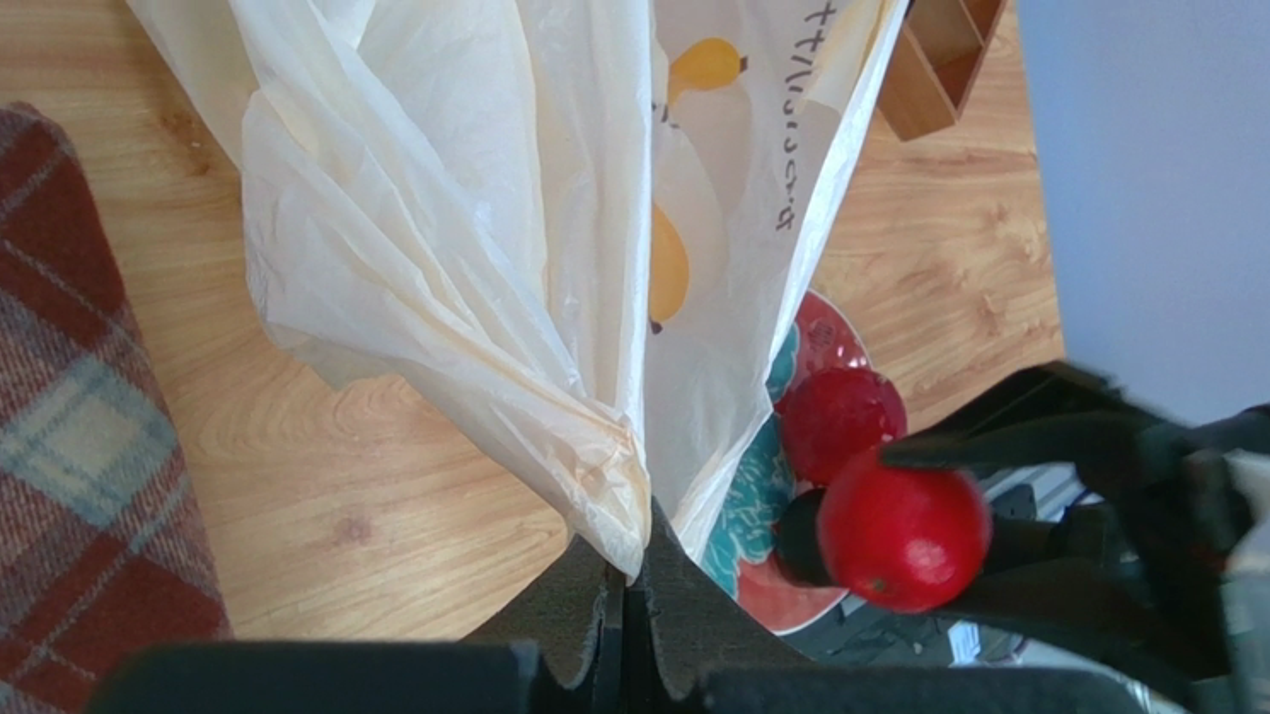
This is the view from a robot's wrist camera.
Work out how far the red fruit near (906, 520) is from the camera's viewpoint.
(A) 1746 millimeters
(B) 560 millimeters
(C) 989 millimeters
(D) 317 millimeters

(D) 317 millimeters

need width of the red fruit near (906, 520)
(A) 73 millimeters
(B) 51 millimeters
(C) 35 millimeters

(A) 73 millimeters

